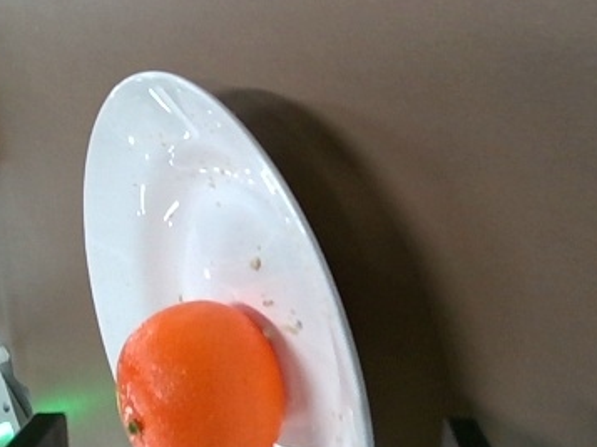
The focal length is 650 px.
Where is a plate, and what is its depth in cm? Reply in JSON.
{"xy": [193, 218], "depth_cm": 30.0}
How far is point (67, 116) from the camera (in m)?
0.436
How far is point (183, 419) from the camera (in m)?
0.237
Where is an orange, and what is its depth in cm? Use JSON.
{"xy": [201, 385], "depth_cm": 23.8}
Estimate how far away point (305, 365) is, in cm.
25.2
